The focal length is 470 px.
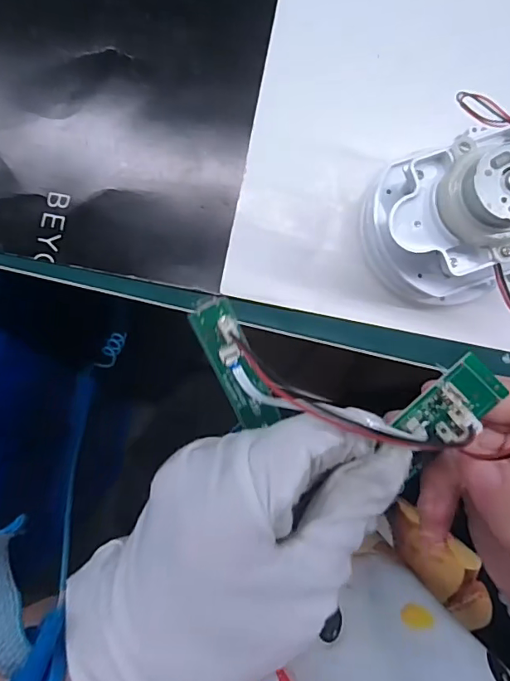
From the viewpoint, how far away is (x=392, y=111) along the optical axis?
210 mm

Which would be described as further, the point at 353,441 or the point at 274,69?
the point at 274,69

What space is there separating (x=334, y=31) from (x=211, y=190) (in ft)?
0.33

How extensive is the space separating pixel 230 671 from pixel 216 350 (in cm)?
10.4

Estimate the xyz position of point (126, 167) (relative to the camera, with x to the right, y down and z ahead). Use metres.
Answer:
(-0.063, -0.086, 0.222)

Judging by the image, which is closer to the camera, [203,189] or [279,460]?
[279,460]

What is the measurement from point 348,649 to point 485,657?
58 mm

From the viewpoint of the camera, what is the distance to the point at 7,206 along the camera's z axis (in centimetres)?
22.5

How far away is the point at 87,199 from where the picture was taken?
0.22 m

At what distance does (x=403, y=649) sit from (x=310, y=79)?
10.29 inches

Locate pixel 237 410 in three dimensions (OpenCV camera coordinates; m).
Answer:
(-0.007, 0.029, 0.213)

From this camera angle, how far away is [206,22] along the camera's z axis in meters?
0.21

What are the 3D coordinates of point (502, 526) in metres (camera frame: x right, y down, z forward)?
(0.073, 0.053, 0.148)

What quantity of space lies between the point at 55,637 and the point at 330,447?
119 millimetres

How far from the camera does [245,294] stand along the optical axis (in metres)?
0.22

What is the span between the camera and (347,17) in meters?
0.21

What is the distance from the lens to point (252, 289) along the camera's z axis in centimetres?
22.0

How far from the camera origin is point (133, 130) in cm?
22.0

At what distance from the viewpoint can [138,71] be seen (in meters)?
0.22

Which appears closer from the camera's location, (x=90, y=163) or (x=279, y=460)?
(x=279, y=460)

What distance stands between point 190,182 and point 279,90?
62 mm
